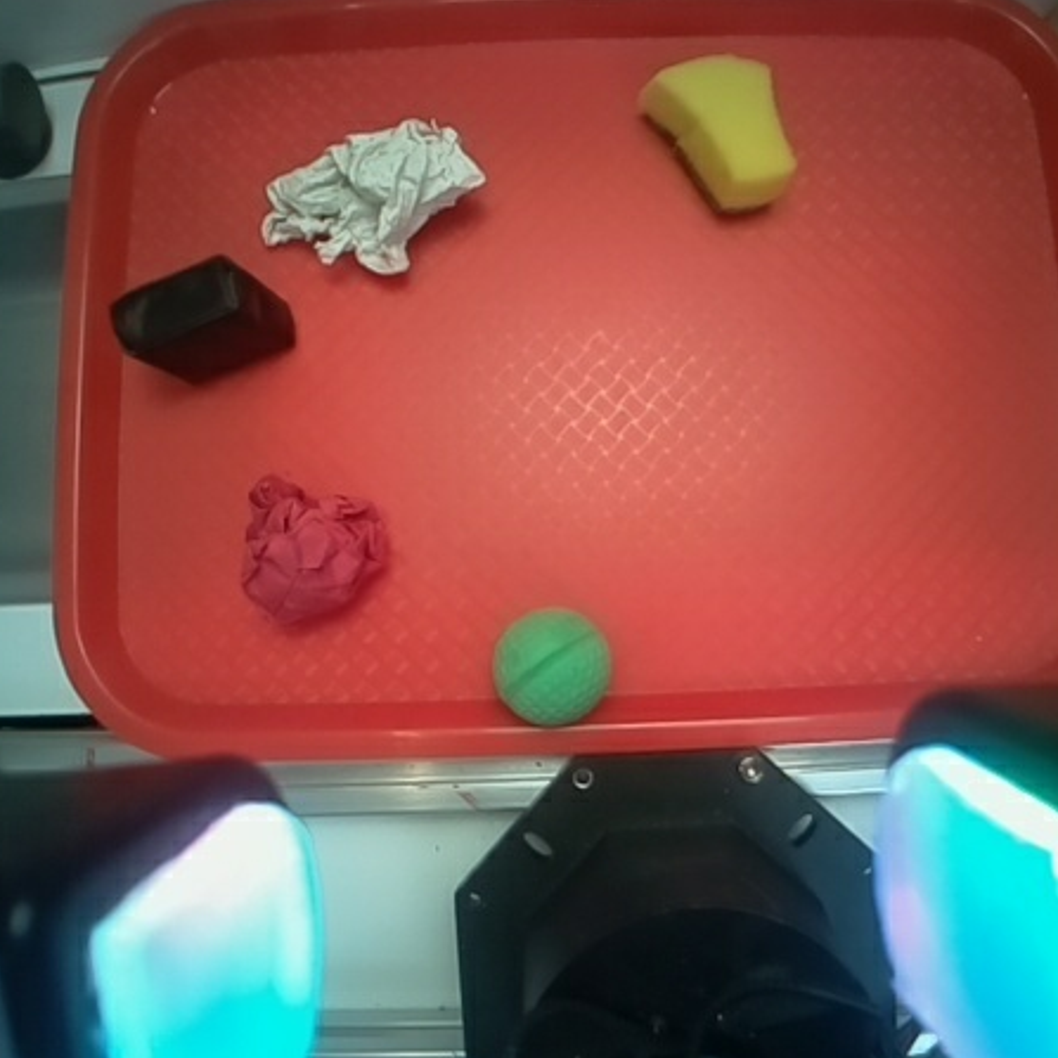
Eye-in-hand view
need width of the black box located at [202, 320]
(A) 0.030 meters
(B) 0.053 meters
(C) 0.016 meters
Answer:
(B)
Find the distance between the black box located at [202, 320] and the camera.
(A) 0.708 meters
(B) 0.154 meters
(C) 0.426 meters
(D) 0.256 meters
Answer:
(D)
